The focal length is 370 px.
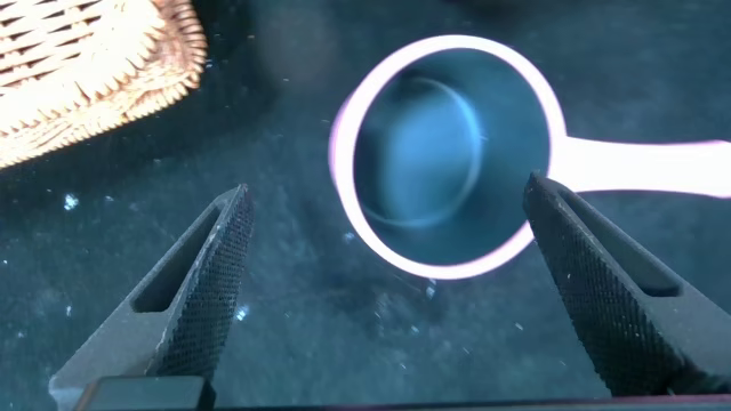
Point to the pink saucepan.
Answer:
(450, 154)

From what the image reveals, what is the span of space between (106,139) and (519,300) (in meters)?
0.23

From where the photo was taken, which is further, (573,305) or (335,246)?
(335,246)

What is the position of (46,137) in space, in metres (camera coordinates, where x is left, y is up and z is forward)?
(0.117, 0.025, 0.137)

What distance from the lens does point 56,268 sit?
0.16 meters

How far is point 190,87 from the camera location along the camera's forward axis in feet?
0.52

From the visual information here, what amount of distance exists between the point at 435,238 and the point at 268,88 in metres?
0.10

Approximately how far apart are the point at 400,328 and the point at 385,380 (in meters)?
0.03

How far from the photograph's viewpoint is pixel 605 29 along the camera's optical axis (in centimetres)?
19.8

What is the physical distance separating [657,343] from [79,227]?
0.663 feet

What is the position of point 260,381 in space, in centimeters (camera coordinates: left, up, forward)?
(5.1, -9.3, 19.3)

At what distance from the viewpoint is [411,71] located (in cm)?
17.1

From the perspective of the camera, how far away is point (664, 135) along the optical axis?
216mm

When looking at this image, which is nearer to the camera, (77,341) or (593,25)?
(77,341)

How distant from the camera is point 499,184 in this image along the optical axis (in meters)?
0.17

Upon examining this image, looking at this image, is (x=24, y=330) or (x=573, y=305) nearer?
(x=573, y=305)

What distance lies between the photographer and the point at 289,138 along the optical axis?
173 mm

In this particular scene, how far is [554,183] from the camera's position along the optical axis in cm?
11.1
